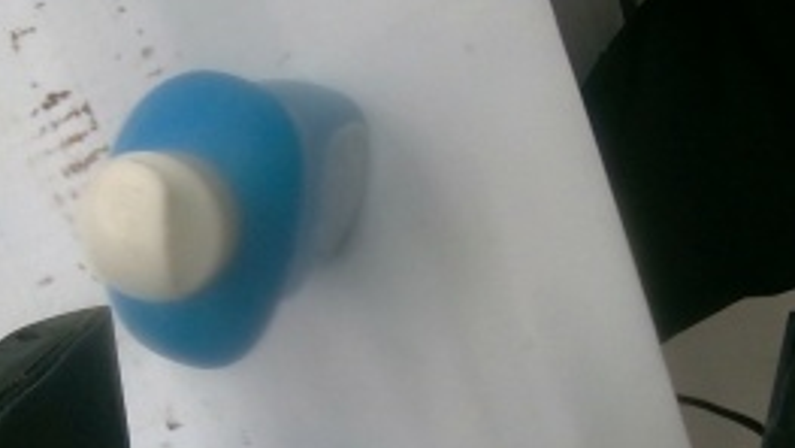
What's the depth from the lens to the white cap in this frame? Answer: Maybe 13.1 cm.
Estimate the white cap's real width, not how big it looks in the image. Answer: My estimate is 3.1 cm.
